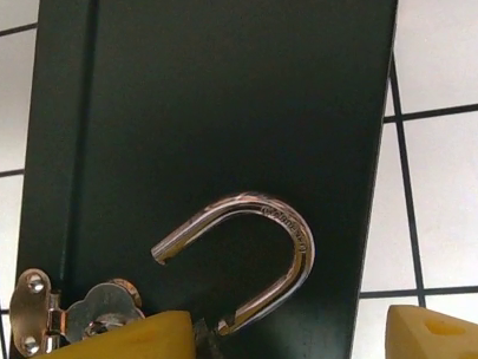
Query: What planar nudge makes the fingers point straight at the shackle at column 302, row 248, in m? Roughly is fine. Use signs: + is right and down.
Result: [0.00, -0.01]
